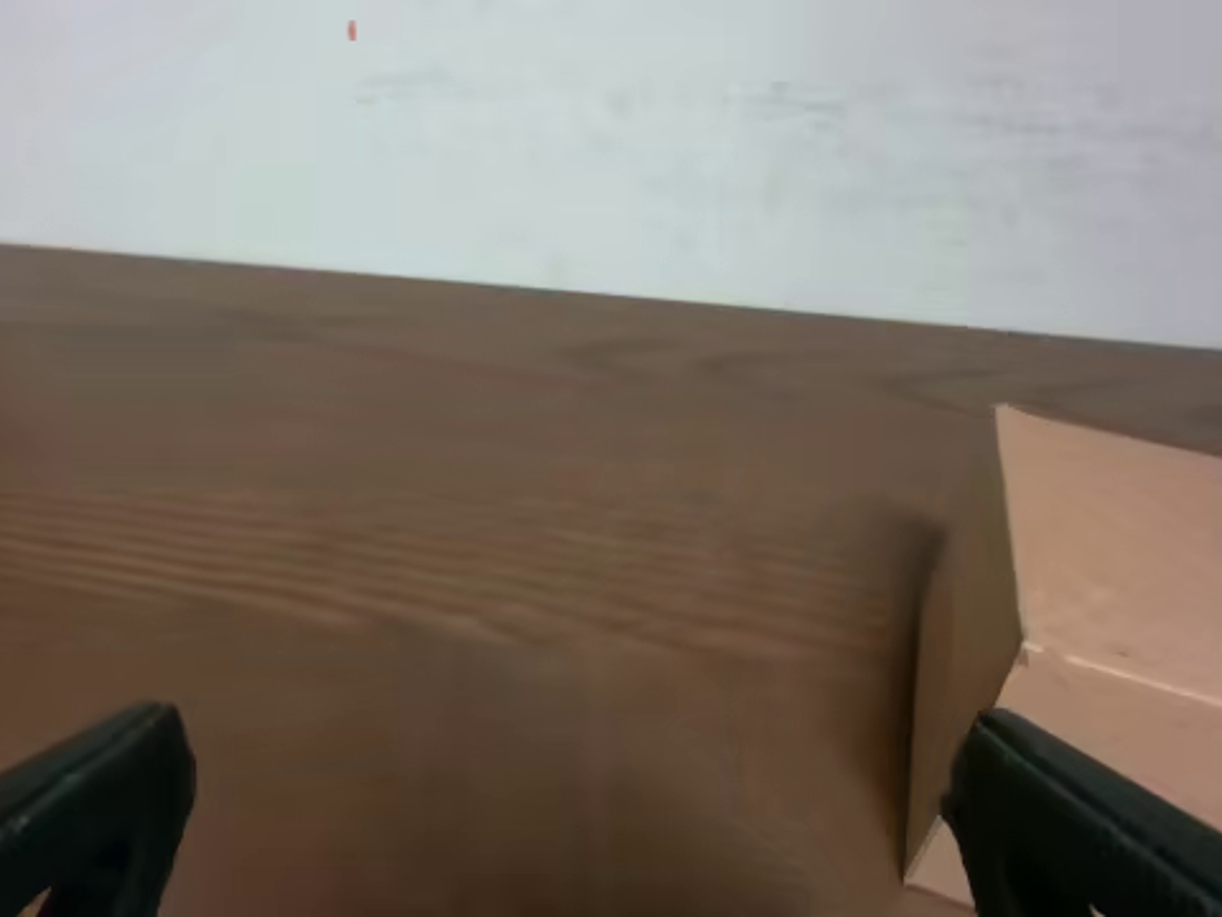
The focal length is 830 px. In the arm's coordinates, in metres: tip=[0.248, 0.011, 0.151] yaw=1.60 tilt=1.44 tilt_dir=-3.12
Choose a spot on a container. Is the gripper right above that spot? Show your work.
Container: pixel (1197, 612)
Going straight down, the gripper lands: below the picture
Gap right in the picture ≈ 0.162 m
Gap up in the picture ≈ 0.088 m
Picture right, in the arm's axes = (cos(yaw), sin(yaw)) = (cos(1.60), sin(1.60)) = (-0.029, 1.000)
Picture up, in the arm's axes = (-sin(yaw), cos(yaw)) = (-1.000, -0.029)
Move = gap right * picture right + gap up * picture up = 0.162 * (-0.029, 1.000) + 0.088 * (-1.000, -0.029) = (-0.093, 0.159) m
Target = tip + move = (0.248, 0.011) + (-0.093, 0.159) = (0.155, 0.170) m
Distance to move = sqrt((-0.093)^2 + 0.159^2) = 0.184 m
Lined up (within 0.02 m)? 0.184 >= 0.02, so no
